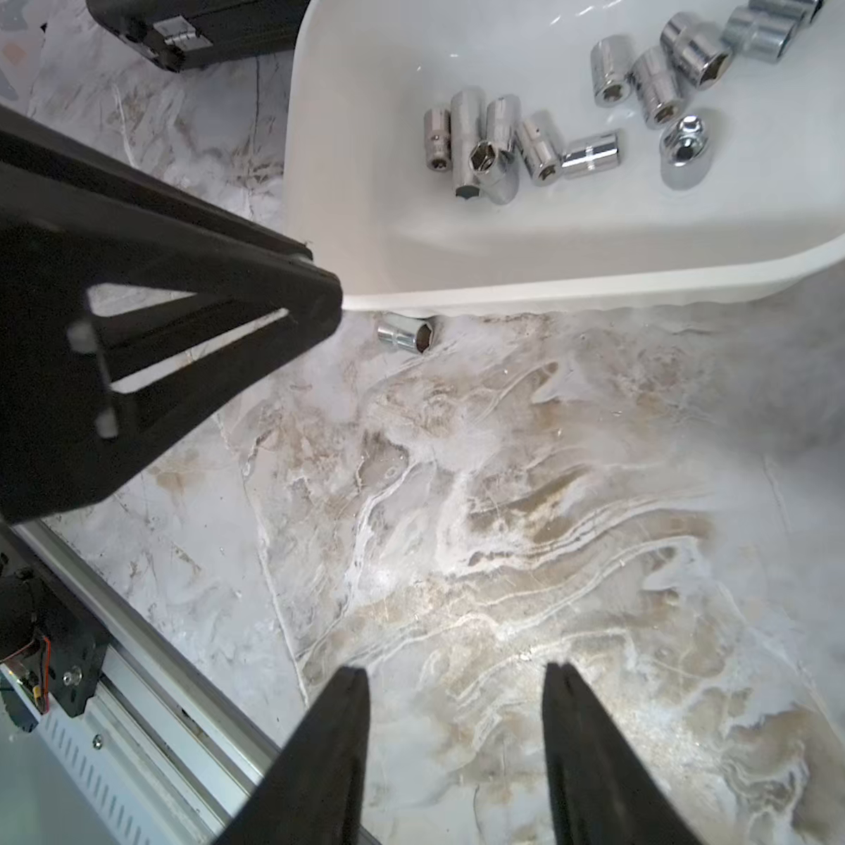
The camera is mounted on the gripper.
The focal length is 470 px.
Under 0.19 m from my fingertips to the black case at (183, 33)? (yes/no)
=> no
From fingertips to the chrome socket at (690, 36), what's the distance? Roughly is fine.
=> Approximately 0.25 m.
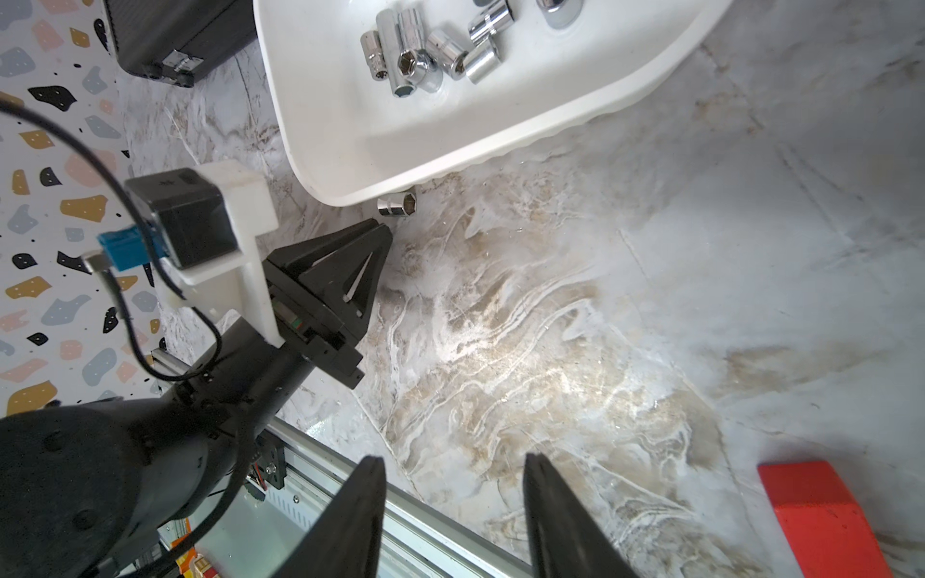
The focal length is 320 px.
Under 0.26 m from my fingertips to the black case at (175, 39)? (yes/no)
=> no
